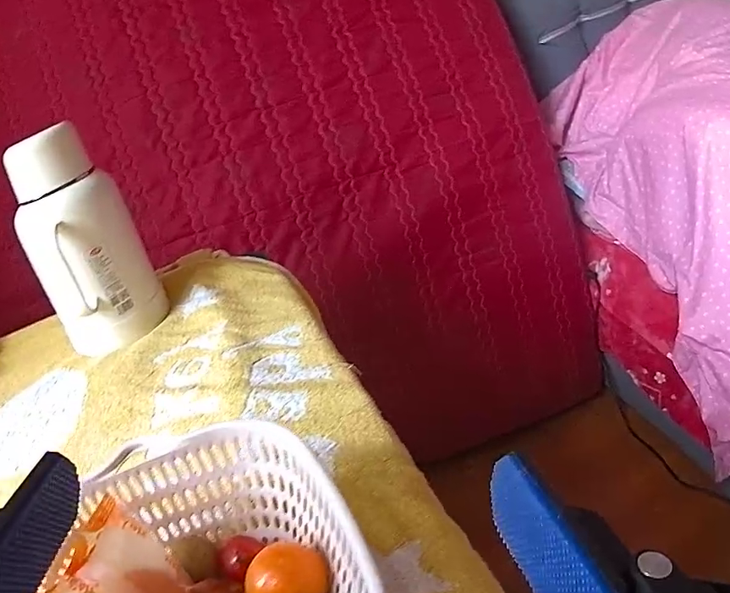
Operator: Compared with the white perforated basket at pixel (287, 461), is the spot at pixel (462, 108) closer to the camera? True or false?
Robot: false
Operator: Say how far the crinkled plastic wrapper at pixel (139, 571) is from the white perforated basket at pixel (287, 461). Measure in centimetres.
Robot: roughly 9.2 cm
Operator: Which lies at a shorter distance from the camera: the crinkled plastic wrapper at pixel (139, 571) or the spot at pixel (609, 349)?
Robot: the crinkled plastic wrapper at pixel (139, 571)
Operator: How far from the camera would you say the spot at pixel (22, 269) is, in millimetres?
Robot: roughly 941 mm
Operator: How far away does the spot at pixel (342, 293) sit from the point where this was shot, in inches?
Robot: roughly 42.5 in
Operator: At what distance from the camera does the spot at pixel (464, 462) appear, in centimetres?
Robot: roughly 119.5 cm
